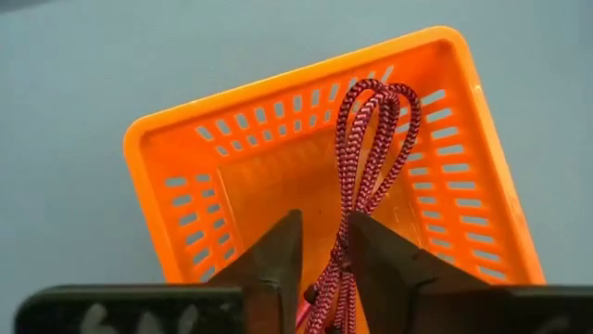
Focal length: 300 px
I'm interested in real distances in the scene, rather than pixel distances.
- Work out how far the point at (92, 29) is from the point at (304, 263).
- 0.15 metres
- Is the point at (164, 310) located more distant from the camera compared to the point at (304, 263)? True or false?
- False
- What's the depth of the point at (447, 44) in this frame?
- 0.09 metres
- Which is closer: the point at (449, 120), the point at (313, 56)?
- The point at (449, 120)
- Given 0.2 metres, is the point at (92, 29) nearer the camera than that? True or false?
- True
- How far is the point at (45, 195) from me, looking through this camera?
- 0.14 metres
